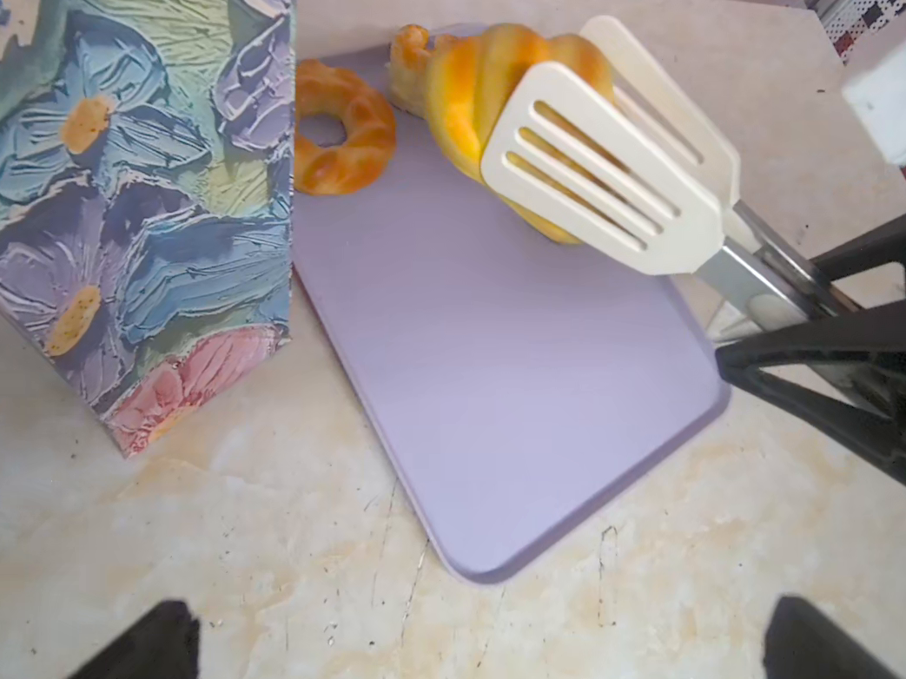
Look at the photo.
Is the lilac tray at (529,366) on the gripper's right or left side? Right
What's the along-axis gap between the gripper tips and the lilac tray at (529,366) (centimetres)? 29.5 centimetres
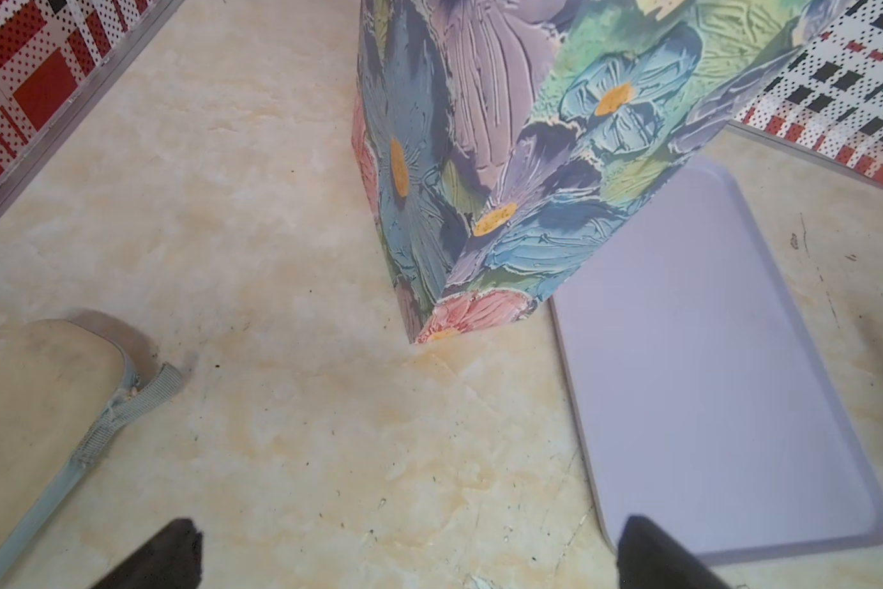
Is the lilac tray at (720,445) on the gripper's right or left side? Right
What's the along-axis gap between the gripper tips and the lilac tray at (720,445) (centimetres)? 20.8 centimetres
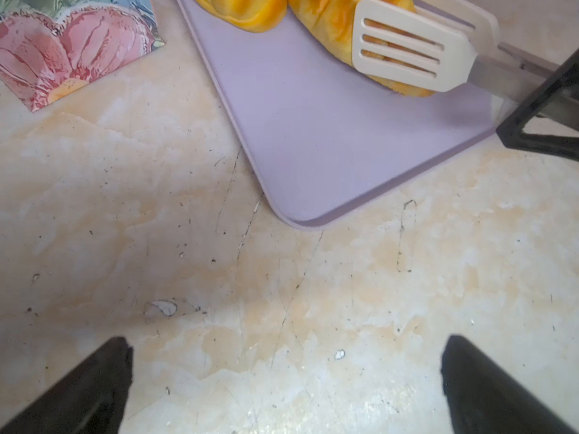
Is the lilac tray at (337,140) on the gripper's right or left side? Right
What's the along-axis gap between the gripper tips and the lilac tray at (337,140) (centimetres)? 19.2 centimetres
